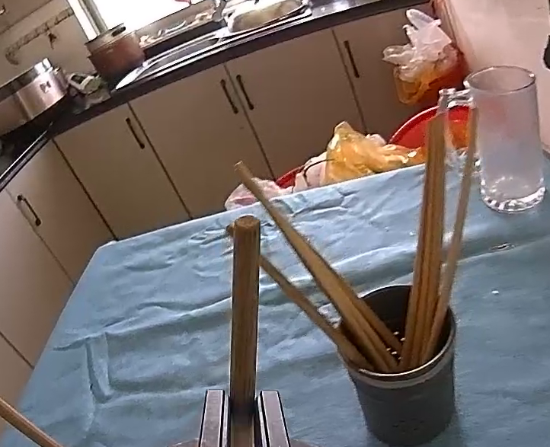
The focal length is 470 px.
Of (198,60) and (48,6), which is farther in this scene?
(48,6)

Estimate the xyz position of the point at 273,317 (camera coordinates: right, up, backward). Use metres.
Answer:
(-0.002, -0.098, -0.483)

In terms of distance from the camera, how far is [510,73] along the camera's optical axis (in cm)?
45.7

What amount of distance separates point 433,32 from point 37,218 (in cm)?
134.9

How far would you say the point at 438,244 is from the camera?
0.298m

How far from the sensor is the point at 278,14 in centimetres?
151.8

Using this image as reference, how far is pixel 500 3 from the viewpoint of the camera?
771mm

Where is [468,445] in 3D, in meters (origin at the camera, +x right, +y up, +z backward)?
(0.149, -0.160, -0.301)

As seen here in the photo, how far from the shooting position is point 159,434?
0.398 meters

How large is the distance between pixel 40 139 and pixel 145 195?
0.460 metres

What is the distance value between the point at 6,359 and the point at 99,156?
2.729ft

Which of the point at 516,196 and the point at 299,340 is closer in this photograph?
the point at 299,340

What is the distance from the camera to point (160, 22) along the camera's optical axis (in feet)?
6.411

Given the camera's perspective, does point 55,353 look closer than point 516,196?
No

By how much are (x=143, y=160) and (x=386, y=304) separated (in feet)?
4.855

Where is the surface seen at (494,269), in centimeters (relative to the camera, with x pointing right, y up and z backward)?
(22.2, -4.0, -43.3)

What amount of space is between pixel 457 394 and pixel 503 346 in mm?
63

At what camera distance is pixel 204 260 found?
61.1 centimetres

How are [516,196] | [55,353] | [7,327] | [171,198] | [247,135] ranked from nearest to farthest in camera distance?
[516,196], [55,353], [7,327], [247,135], [171,198]

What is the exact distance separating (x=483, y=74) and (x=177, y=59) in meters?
1.303

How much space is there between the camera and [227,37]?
1528mm

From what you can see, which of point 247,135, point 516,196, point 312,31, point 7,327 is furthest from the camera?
point 247,135

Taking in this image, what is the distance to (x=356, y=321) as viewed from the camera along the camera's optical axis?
0.312 metres
